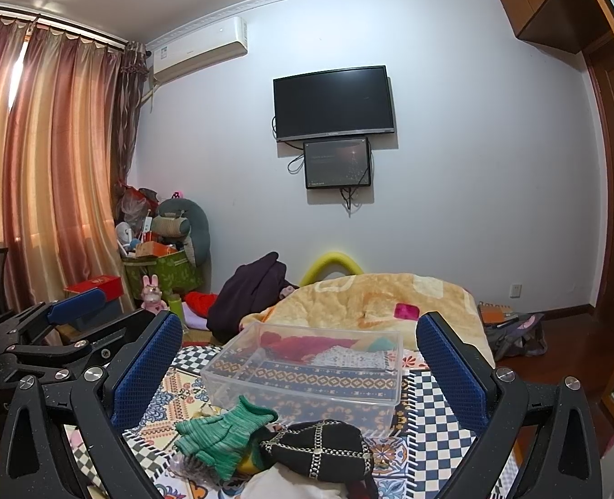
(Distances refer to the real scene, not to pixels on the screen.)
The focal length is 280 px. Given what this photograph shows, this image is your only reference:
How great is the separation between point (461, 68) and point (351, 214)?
49.67 inches

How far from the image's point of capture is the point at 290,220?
1.830 meters

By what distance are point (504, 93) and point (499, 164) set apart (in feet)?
1.638

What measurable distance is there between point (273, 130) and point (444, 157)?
1118mm

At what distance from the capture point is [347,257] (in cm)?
177.5

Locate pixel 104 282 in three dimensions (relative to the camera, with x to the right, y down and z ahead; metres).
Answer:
(-0.934, 0.164, 1.049)

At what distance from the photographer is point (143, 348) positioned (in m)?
0.081

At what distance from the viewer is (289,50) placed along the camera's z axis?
157.7 centimetres

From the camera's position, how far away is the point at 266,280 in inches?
44.91

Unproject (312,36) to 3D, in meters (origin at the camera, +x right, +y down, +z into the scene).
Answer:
(0.053, -1.456, 1.517)

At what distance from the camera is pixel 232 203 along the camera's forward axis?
1909 millimetres

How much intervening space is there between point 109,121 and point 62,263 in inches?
45.95

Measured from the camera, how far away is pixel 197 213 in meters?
1.891

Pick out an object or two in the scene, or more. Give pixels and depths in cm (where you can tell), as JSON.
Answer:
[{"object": "clear plastic box", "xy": [306, 372]}, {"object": "white cloth", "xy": [292, 492]}, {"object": "folded yellow blanket", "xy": [374, 299], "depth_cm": 92.9}]

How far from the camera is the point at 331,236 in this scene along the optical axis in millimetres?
1785

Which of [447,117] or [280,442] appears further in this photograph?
[447,117]

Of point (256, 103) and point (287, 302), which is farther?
point (256, 103)

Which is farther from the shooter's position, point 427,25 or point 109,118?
point 109,118
